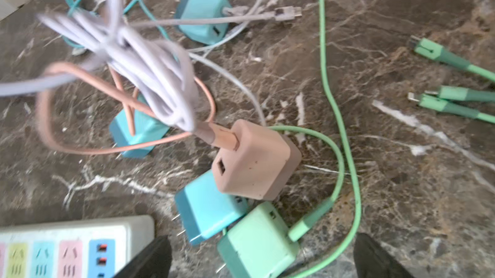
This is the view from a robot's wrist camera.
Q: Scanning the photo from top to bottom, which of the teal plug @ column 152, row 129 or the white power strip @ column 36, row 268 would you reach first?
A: the teal plug
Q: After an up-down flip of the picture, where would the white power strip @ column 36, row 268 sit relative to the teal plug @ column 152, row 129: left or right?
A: left
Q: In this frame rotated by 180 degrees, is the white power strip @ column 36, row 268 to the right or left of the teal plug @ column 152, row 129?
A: right
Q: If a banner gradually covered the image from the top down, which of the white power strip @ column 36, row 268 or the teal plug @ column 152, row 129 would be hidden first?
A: the teal plug
